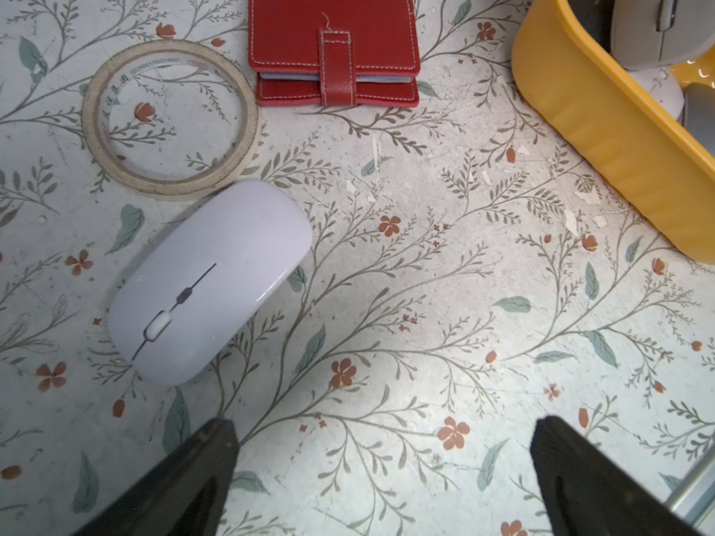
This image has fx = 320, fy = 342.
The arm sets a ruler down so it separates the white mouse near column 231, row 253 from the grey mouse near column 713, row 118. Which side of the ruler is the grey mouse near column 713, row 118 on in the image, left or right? Right.
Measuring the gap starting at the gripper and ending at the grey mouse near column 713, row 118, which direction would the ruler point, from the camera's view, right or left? Right.
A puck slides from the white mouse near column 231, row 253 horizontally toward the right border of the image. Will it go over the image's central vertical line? Yes.
